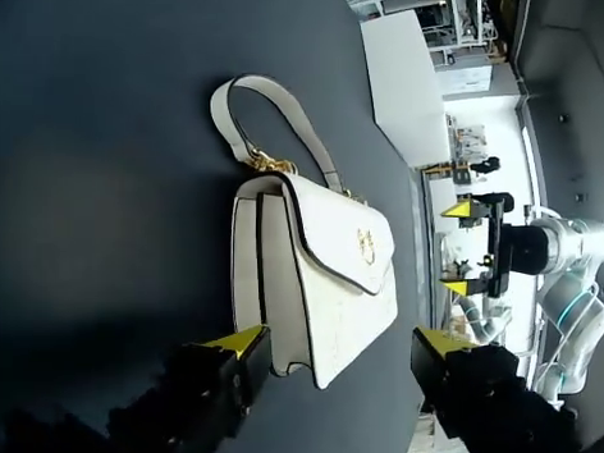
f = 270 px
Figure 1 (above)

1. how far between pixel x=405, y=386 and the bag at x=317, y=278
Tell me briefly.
Straight-line distance, pixel x=405, y=386 to the bag at x=317, y=278: 2.0 feet.
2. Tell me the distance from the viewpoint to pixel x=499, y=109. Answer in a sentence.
The scene depth at pixel x=499, y=109 is 12.3 feet.
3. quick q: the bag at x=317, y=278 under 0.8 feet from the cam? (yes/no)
yes
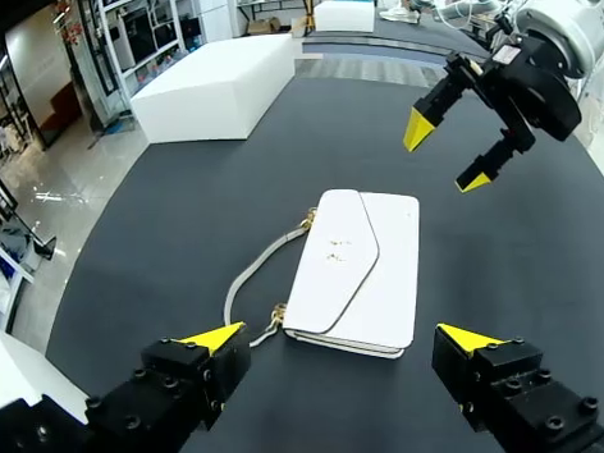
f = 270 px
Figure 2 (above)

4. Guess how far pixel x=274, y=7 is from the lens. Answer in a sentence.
Looking through the camera, pixel x=274, y=7 is about 13.3 feet away.
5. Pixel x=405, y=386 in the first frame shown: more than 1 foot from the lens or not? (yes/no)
yes
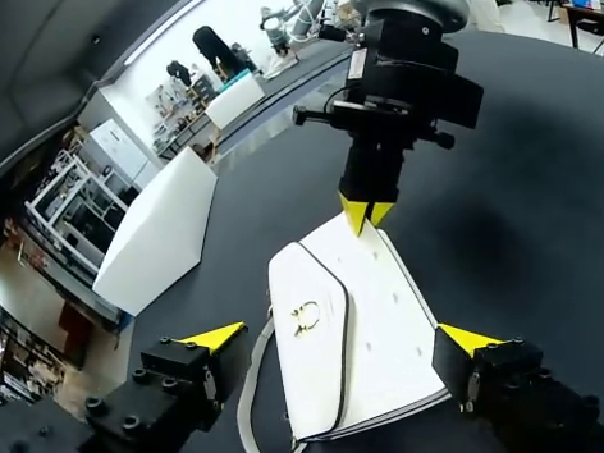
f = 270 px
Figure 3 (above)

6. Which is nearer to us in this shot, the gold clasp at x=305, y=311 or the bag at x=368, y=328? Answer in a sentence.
Looking at the gold clasp at x=305, y=311 and the bag at x=368, y=328, the camera sits closer to the bag.
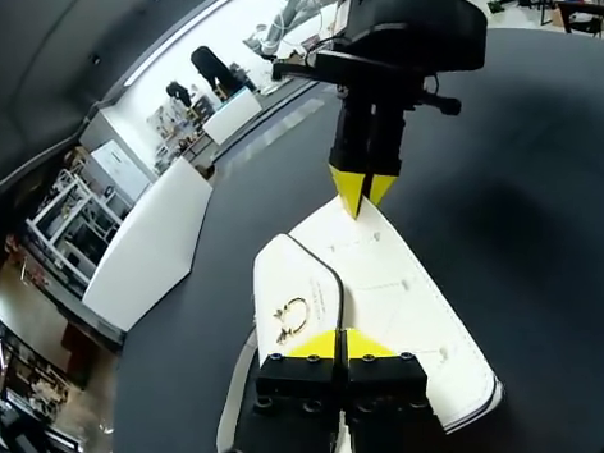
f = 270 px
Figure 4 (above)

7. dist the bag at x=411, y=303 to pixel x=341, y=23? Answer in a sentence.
The 3D distance between the bag at x=411, y=303 and pixel x=341, y=23 comes to 0.6 feet.
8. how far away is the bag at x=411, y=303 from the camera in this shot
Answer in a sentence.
Seen from the camera, the bag at x=411, y=303 lies at a depth of 0.4 feet.
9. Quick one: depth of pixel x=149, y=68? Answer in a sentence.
Looking through the camera, pixel x=149, y=68 is about 14.2 feet away.
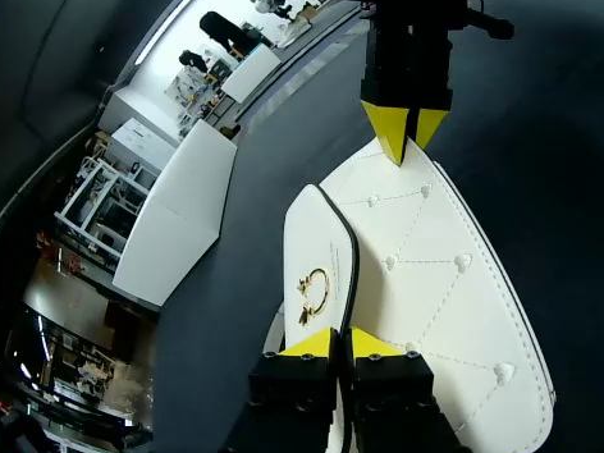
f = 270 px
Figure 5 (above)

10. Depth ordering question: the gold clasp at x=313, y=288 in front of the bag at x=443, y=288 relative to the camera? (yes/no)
no
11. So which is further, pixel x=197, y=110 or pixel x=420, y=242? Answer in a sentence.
In this photo, of pixel x=197, y=110 and pixel x=420, y=242, the more distant one is pixel x=197, y=110.
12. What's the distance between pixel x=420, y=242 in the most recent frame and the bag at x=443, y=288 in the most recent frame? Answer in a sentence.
The distance separating pixel x=420, y=242 in the most recent frame and the bag at x=443, y=288 in the most recent frame is roughly 0.1 feet.
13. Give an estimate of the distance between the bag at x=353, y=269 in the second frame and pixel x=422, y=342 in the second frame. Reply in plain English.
Straight-line distance, the bag at x=353, y=269 in the second frame to pixel x=422, y=342 in the second frame: 0.4 feet.
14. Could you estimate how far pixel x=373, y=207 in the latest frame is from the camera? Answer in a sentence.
By my estimate, pixel x=373, y=207 in the latest frame is 0.5 feet from the camera.
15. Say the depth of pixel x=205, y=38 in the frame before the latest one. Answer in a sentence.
The distance between the camera and pixel x=205, y=38 in the frame before the latest one comes out to 13.8 feet.
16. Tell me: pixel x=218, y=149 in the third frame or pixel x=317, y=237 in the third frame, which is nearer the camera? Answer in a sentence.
Looking at pixel x=218, y=149 in the third frame and pixel x=317, y=237 in the third frame, what sits nearer the lens is pixel x=317, y=237 in the third frame.
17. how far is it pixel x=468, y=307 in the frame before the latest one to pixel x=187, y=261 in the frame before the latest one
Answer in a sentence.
The Euclidean distance from pixel x=468, y=307 in the frame before the latest one to pixel x=187, y=261 in the frame before the latest one measures 1.6 feet.
